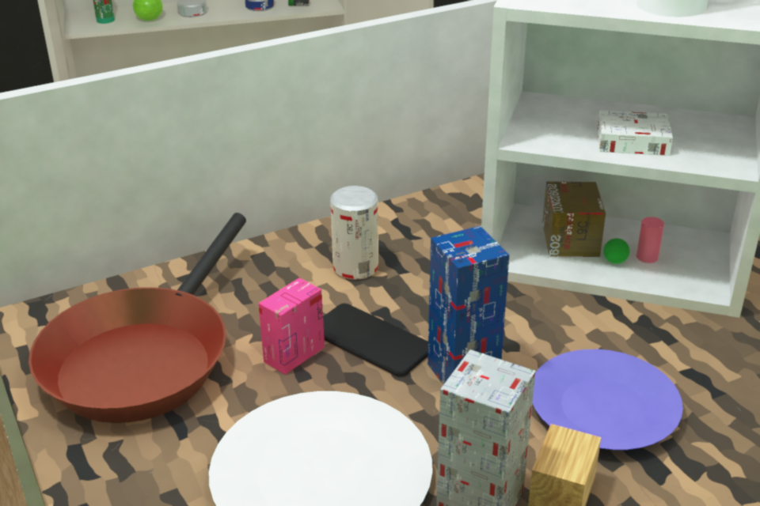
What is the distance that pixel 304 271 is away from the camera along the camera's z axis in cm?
145.4

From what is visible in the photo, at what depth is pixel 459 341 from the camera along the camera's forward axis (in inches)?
46.35

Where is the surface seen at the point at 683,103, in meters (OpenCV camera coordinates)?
(0.429, -0.212, 1.416)

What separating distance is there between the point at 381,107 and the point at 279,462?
0.665 meters

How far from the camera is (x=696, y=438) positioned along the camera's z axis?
1161mm

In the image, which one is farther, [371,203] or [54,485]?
[371,203]

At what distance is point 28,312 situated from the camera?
137.5 cm

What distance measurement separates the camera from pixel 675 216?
4.965ft

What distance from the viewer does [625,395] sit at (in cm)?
121.8

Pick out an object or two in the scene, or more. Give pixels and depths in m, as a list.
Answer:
- ball [616, 251]: 1.413 m

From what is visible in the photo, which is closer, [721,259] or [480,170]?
[721,259]

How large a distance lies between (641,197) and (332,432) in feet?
2.095

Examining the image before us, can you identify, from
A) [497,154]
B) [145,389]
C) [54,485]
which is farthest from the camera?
[497,154]

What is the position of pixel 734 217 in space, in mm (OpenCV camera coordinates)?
(522, -53, 1477)

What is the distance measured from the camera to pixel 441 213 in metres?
1.587

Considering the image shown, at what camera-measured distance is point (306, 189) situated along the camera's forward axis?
1594 mm

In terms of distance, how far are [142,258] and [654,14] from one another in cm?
80.8

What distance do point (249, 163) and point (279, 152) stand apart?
5.0 centimetres
